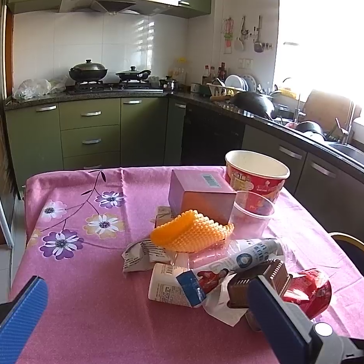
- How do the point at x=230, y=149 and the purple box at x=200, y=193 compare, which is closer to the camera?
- the purple box at x=200, y=193
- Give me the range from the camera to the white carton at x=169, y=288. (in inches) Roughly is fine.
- 10 inches
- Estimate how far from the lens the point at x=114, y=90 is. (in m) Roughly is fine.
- 1.72 metres
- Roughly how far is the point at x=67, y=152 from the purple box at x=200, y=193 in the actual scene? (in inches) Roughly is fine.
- 66 inches
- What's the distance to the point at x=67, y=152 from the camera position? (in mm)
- 1690 millimetres
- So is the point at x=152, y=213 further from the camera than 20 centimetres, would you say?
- yes
